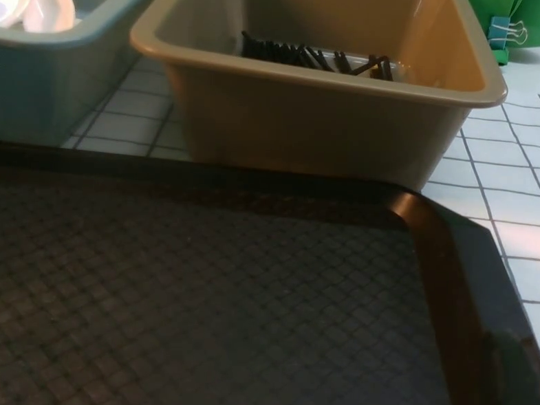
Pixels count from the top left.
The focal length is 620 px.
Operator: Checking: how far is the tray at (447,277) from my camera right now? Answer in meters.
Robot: 0.330 meters
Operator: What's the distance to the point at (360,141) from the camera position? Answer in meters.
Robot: 0.400 meters
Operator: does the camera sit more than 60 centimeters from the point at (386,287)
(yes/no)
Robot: No
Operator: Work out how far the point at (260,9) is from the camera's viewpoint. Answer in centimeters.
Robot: 62.3 centimeters
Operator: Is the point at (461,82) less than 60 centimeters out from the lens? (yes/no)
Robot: Yes
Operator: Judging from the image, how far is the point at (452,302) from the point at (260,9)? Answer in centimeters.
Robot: 40.5 centimeters
